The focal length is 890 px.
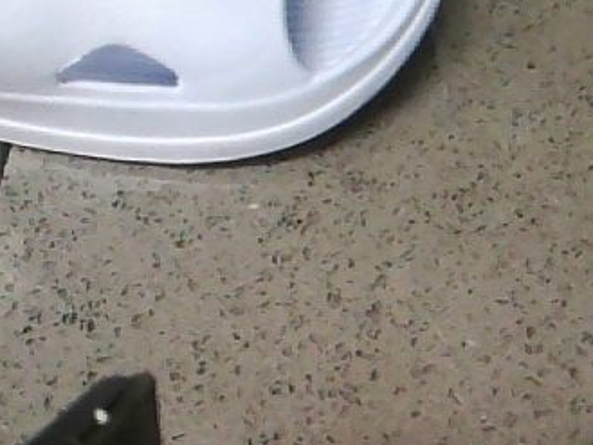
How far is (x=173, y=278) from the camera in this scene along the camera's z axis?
0.798 ft

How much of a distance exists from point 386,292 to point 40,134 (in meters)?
0.107

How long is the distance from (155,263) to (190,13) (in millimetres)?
68

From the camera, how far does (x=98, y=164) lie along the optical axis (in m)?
0.263

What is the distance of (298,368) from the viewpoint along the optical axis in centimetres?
22.9

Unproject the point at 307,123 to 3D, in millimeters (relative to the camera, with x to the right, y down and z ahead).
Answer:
(3, -28, 247)

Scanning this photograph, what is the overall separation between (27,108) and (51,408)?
0.267 feet

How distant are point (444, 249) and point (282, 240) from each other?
0.045 meters

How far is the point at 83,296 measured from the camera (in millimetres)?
242

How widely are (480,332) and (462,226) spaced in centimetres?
3.2

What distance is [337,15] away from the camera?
26.0 centimetres

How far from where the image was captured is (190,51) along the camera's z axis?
0.781ft

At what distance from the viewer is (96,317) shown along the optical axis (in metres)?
0.239

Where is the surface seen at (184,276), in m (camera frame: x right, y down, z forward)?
(-0.030, 0.015, 0.243)

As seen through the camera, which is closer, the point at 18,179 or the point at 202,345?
the point at 202,345

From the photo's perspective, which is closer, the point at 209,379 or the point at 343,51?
the point at 209,379

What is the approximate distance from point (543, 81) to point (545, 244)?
0.058 m

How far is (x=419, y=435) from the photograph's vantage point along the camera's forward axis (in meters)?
0.218

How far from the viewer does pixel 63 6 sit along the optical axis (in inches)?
9.21

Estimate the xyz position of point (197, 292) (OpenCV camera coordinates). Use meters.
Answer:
(-0.026, 0.019, 0.241)

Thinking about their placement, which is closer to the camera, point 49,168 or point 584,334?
point 584,334
